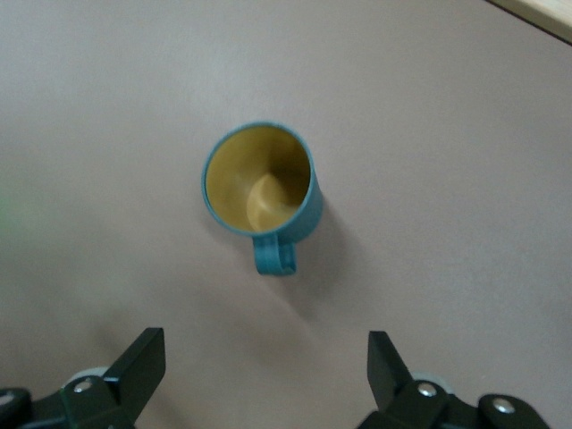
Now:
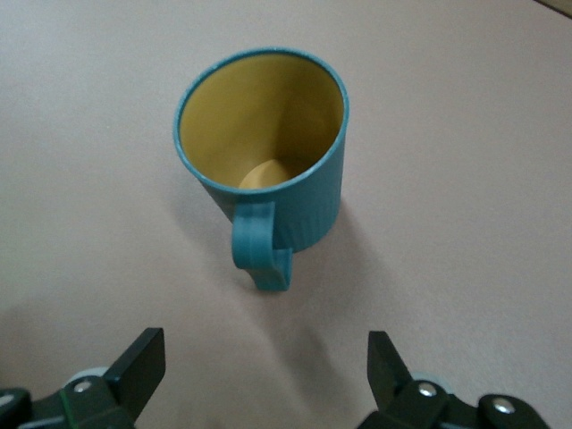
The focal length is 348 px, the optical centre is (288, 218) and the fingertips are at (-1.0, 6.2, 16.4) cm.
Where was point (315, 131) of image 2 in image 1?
[296, 157]
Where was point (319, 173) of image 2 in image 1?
[304, 211]
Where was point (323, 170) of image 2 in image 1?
[306, 207]
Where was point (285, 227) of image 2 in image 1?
[286, 237]
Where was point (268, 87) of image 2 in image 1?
[257, 141]
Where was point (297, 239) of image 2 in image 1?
[296, 238]
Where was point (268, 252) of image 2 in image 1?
[278, 266]
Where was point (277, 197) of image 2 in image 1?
[278, 232]
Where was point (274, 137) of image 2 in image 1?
[267, 162]
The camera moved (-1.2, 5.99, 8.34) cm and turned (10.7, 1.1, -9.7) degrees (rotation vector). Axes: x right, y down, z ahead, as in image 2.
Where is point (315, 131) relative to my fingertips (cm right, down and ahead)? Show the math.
In image 1: (296, 157)
Lens distortion: small
With the camera's turn undone = (296, 157) rotated by (-10.7, -1.1, 9.7) degrees = (294, 224)
Parallax in y = 224 − 131 = 93 px
Pixels from centre = 224 − 218 = 6 px
Depth = (focal length × move down − pixels from centre × move ahead) / parallax = (348 × 5.99 − 6 × 8.34) / 93 = (2084.52 − 50.04) / 93 = 2034.48 / 93 = 21.9 cm
Right of the camera = (x − centre x) × depth / focal length = (315 − 288) × 21.9 / 348 = 1.7 cm
Down from the camera = (y − centre y) × depth / focal length = (131 − 218) × 21.9 / 348 = -5.5 cm
From the fingertips = (right, down, depth) − fingertips = (1.7, -5.5, 21.9) − (-1.0, 6.2, 16.4) = (2.7, -11.7, 5.5) cm
Between the fingers? no
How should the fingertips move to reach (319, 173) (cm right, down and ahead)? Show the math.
In image 1: (304, 211)
Lens distortion: small
With the camera's turn undone = (304, 211) rotated by (-10.7, -1.1, 9.7) degrees = (293, 278)
Parallax in y = 278 − 173 = 105 px
Pixels from centre = 278 − 218 = 60 px
Depth = (focal length × move down − pixels from centre × move ahead) / parallax = (348 × 5.99 − 60 × 8.34) / 105 = (2084.52 − 500.4) / 105 = 1584.12 / 105 = 15.1 cm
Right of the camera = (x − centre x) × depth / focal length = (319 − 288) × 15.1 / 348 = 1.3 cm
Down from the camera = (y − centre y) × depth / focal length = (173 − 218) × 15.1 / 348 = -2.0 cm
From the fingertips = (right, down, depth) − fingertips = (1.3, -2.0, 15.1) − (-1.0, 6.2, 16.4) = (2.3, -8.2, -1.3) cm
Between the fingers? no
